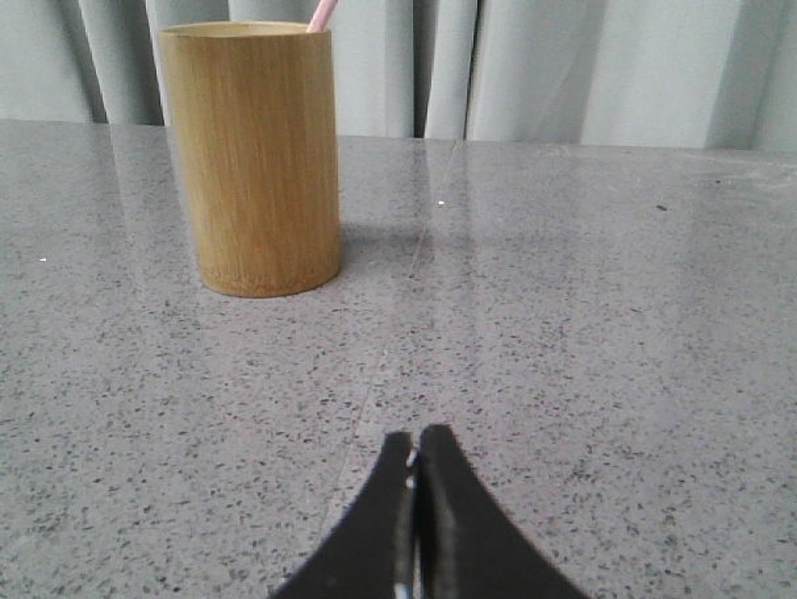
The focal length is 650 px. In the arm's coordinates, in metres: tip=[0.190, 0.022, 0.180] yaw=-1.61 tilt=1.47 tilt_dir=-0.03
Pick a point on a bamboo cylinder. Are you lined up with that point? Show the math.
Bamboo cylinder: pixel (255, 154)
Spot straight below the gripper: below the image
Offset right in the image ~ -0.079 m
Offset up in the image ~ 0.213 m
Image right, in the arm's axes = (cos(yaw), sin(yaw)) = (cos(-1.61), sin(-1.61)) = (-0.039, -0.999)
Image up, in the arm's axes = (-sin(yaw), cos(yaw)) = (0.999, -0.039)
Move = offset right * image right + offset up * image up = -0.079 * (-0.039, -0.999) + 0.213 * (0.999, -0.039) = (0.216, 0.071) m
Goal = tip + move = (0.190, 0.022) + (0.216, 0.071) = (0.406, 0.093) m
Distance to move = sqrt(0.216**2 + 0.071**2) = 0.227 m
Lined up (within 0.02 m)? 0.227 >= 0.02, so no
